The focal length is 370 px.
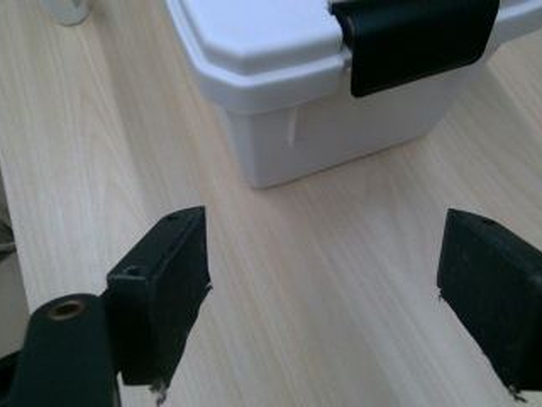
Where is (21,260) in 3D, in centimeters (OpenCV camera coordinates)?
(-16.8, 3.8, 25.3)

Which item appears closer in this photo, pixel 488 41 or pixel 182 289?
pixel 182 289

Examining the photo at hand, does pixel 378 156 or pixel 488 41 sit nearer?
pixel 488 41

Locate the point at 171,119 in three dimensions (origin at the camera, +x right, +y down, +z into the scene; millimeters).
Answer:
(-77, -66, 291)

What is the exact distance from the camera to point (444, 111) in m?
0.247

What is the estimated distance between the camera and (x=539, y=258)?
0.070m

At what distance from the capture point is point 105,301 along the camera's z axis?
0.229 feet

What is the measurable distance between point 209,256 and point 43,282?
110 millimetres

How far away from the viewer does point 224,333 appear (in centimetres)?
23.8

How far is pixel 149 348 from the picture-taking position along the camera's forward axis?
0.233ft

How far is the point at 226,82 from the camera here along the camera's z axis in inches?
5.37

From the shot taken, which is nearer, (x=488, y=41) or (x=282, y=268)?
(x=488, y=41)

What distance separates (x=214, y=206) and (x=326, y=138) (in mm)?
97

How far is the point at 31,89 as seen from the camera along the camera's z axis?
0.980 ft

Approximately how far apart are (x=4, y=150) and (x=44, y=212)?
63 millimetres

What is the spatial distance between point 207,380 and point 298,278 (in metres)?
0.085

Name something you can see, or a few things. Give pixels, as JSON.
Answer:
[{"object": "box", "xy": [336, 94]}]

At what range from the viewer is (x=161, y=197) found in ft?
0.883
